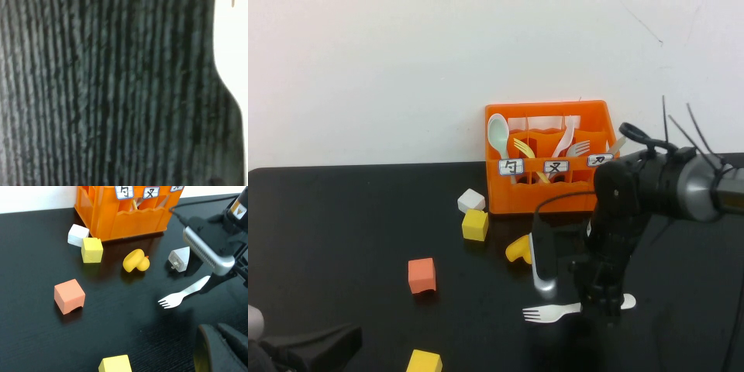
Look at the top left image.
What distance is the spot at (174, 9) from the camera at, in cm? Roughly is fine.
roughly 14 cm
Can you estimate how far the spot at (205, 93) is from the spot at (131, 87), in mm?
roughly 29 mm
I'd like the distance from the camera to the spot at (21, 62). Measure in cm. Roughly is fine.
roughly 15 cm
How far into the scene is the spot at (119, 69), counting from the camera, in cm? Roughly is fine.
roughly 14 cm
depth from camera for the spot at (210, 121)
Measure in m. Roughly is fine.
roughly 0.15 m
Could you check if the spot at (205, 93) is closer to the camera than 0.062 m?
no
